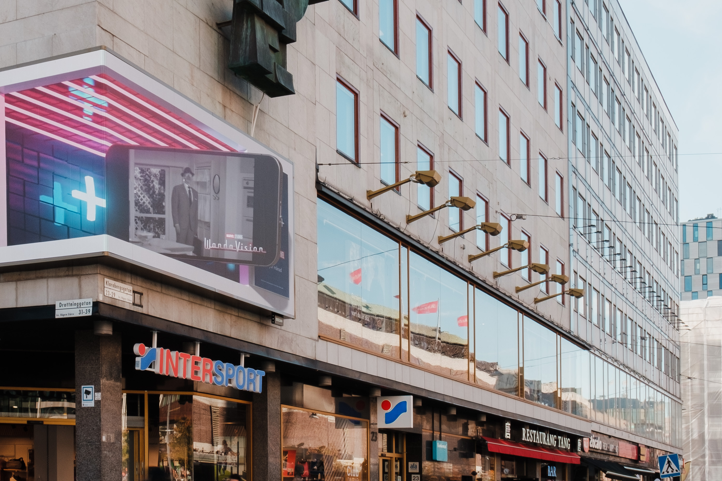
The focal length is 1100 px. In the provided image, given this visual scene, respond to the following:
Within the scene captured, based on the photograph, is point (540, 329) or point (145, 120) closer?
point (145, 120)

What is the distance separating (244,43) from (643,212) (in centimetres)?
4949

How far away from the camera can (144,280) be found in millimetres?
16326

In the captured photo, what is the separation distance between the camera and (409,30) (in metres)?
28.4

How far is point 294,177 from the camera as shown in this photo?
21.5 metres

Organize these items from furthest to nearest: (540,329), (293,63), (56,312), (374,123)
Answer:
(540,329) → (374,123) → (293,63) → (56,312)

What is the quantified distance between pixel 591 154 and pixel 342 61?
2802cm

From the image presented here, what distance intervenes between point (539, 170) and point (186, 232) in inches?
998

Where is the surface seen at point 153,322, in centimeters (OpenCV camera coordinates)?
(-307, 121, 1620)

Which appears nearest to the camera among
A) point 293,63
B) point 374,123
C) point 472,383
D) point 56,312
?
point 56,312

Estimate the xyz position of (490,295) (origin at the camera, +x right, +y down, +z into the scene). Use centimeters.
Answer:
(399, 172, 3420)

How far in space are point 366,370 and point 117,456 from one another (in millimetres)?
9209

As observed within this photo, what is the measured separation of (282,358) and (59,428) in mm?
4264

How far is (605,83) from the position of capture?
5486 centimetres

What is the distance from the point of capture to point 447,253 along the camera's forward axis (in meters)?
30.1

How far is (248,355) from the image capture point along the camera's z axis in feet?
65.8

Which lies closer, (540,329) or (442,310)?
(442,310)

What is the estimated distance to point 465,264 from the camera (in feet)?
103

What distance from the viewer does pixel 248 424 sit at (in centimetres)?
2098

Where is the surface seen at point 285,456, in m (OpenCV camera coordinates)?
(-1.51, 4.32, 21.80)

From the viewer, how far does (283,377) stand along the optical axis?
72.8 ft

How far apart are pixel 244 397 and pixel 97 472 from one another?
5.83 m

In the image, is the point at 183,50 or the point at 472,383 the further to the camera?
the point at 472,383
